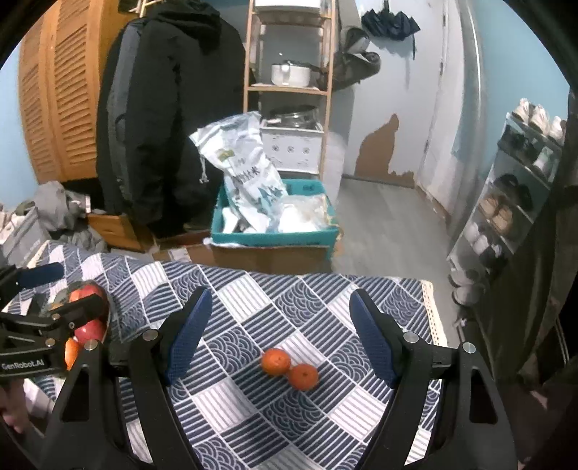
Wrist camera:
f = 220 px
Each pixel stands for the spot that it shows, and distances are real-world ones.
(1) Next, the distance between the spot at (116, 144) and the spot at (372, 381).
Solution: around 87.0 centimetres
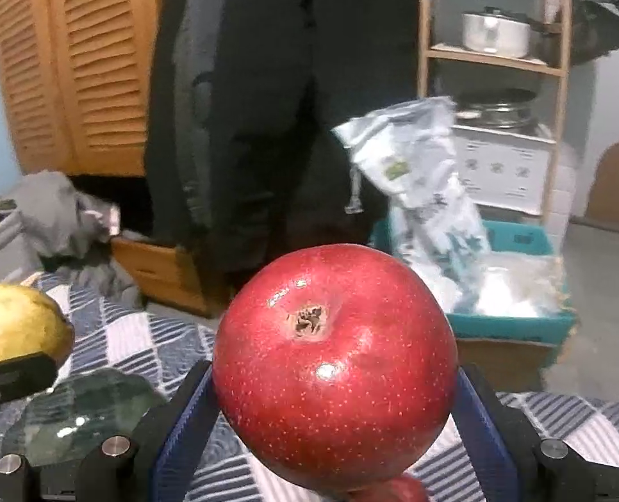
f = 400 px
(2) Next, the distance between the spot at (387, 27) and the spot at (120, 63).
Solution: around 57.7 centimetres
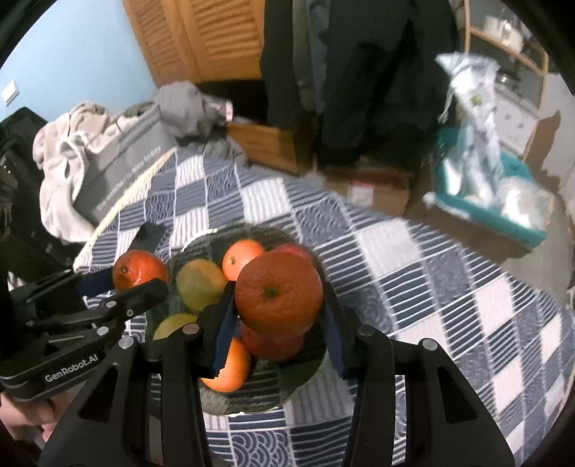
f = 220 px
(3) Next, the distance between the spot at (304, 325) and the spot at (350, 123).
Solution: around 47.1 centimetres
